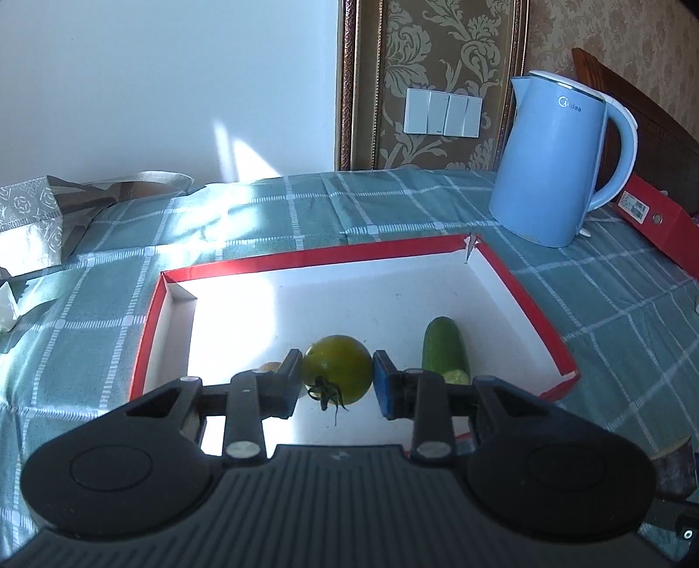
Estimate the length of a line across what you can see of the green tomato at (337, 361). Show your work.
Physical size ≈ 3.1 cm
Endpoints: (337, 335), (337, 405)
Size in pixels = 405 − 335 = 70 px
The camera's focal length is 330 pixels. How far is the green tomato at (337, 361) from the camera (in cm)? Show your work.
Distance from the camera = focal length × physical size ÷ size in pixels = 330 × 3.1 ÷ 70 = 14.6 cm
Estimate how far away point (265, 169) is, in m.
0.64
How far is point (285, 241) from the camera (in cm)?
36.0
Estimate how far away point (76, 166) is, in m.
0.49
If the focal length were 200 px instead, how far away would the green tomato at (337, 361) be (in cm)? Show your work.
Distance from the camera = focal length × physical size ÷ size in pixels = 200 × 3.1 ÷ 70 = 8.9 cm
